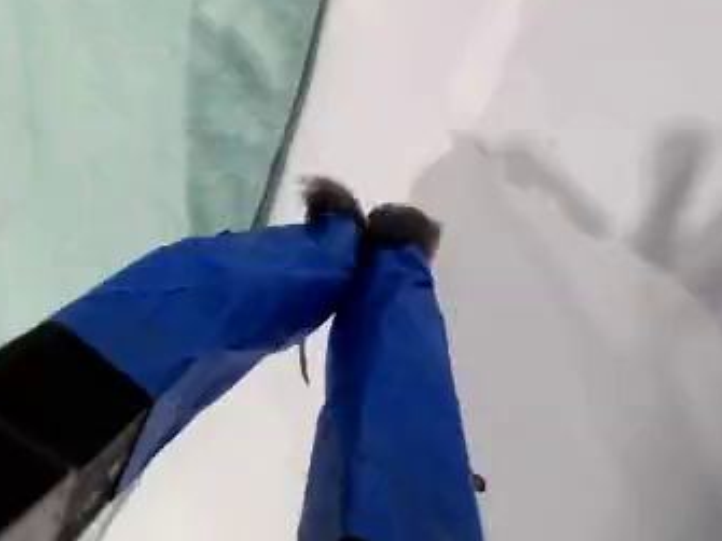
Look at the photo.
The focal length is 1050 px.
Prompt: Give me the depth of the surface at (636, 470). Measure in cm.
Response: approx. 17.3 centimeters

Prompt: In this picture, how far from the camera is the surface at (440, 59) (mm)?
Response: approx. 193 millimeters

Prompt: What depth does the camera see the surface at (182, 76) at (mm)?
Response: approx. 236 millimeters

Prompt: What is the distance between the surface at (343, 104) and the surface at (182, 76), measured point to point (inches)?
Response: approx. 1.7 inches

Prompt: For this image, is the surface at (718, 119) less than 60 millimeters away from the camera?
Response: no

